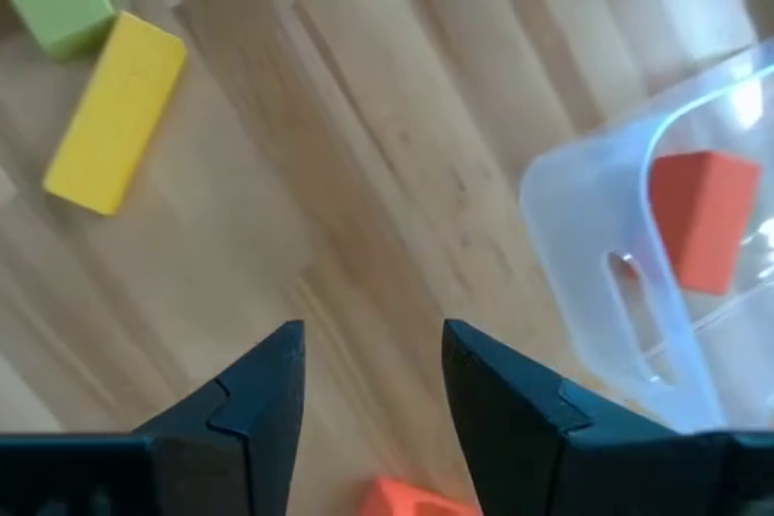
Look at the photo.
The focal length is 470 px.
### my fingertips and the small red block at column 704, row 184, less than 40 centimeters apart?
yes

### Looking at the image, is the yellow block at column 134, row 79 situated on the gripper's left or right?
left

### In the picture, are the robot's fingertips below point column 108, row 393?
no

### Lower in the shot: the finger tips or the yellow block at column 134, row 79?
the finger tips

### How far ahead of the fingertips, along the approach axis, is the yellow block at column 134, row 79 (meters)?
0.091

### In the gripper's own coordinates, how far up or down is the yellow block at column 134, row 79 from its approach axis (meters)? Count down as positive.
-0.058

